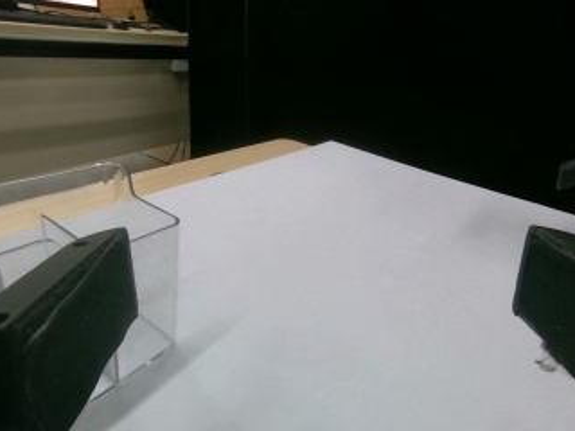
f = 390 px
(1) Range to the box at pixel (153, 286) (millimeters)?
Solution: 202 millimeters.
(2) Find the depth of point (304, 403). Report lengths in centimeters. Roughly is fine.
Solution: 22 centimeters.
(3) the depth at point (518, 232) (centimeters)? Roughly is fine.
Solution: 46 centimeters.
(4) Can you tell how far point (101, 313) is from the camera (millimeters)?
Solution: 73 millimeters.
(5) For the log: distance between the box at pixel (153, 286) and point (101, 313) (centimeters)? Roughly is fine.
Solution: 14 centimeters.
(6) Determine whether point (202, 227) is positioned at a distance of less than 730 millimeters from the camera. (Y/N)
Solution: Y.
